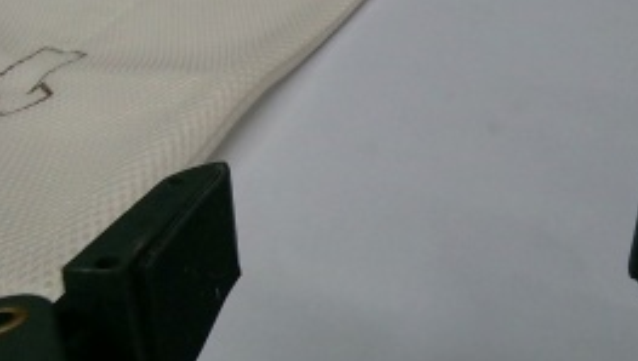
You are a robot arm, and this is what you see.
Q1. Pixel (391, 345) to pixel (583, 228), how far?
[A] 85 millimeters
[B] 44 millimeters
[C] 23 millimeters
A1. [A] 85 millimeters

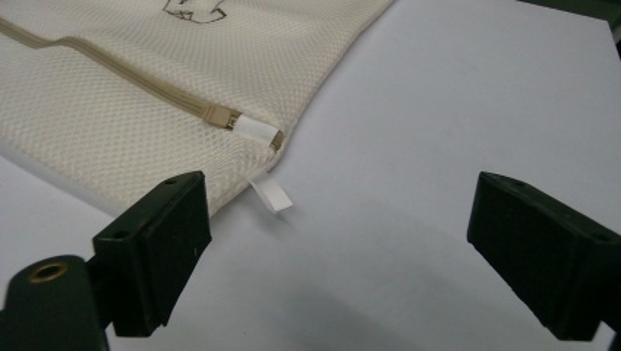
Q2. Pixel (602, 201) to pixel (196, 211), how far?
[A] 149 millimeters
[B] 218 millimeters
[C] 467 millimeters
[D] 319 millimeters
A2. [B] 218 millimeters

